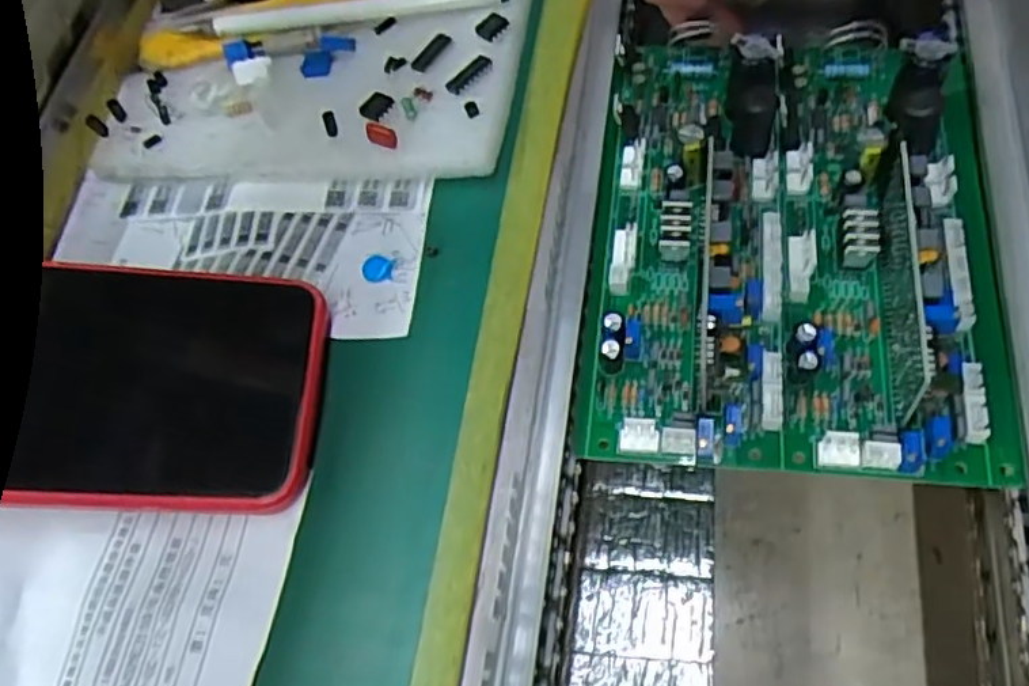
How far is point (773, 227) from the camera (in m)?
0.24
